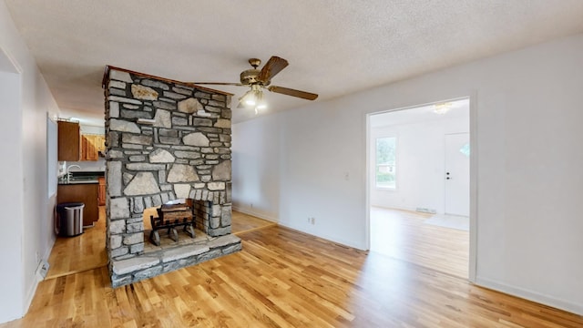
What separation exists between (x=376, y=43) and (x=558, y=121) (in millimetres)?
1824

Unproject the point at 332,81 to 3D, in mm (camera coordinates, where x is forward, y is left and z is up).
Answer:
(3238, -555, 1104)

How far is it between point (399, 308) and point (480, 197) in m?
1.49

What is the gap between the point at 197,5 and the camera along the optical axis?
5.58ft

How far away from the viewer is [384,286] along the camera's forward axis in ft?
8.60

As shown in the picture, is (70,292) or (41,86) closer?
(70,292)

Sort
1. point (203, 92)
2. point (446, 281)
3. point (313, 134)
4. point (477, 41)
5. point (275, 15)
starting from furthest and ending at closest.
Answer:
point (313, 134) → point (203, 92) → point (446, 281) → point (477, 41) → point (275, 15)

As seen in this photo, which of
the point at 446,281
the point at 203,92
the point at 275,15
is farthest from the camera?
the point at 203,92

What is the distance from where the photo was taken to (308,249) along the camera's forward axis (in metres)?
3.74

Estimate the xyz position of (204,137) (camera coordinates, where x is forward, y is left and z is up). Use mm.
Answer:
(3514, 1264, 390)

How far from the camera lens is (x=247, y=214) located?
19.8 feet

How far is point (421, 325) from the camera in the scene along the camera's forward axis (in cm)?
200

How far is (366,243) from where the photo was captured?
3.70 m

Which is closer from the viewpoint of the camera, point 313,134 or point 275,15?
point 275,15

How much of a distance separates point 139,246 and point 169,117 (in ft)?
5.42

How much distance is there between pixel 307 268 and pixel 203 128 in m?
2.41

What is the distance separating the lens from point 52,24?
1.91 metres

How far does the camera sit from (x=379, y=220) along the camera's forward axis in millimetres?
5629

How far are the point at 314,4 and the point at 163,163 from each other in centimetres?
258

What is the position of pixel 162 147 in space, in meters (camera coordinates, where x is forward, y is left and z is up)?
(3.13, 1.67, 0.22)

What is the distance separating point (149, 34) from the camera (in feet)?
6.79

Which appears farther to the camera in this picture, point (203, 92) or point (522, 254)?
point (203, 92)

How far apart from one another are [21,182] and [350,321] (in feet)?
9.97
